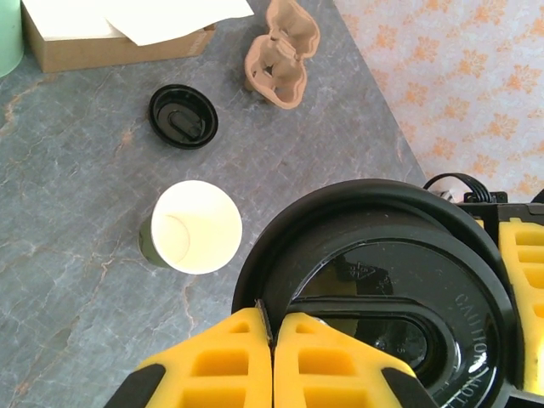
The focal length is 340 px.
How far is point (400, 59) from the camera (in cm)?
74.3
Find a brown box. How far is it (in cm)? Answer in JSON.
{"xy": [57, 55], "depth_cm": 34.8}
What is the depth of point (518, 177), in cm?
69.9
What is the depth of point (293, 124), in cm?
56.4
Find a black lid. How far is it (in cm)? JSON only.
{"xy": [184, 121], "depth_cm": 44.1}
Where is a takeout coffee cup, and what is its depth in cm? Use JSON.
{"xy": [191, 233], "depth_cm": 38.9}
